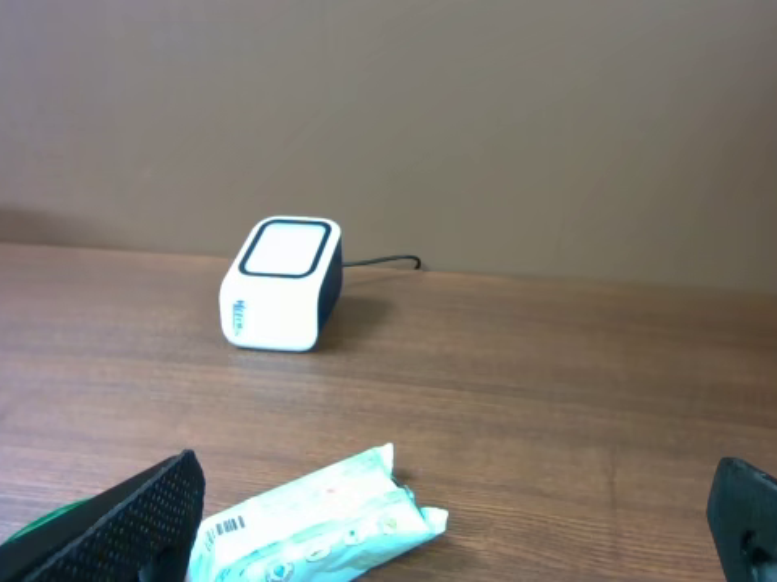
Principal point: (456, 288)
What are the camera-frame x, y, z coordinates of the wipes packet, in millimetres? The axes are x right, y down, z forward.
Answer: (-71, 118, 266)
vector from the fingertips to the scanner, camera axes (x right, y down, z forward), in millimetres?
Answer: (-151, -40, 358)
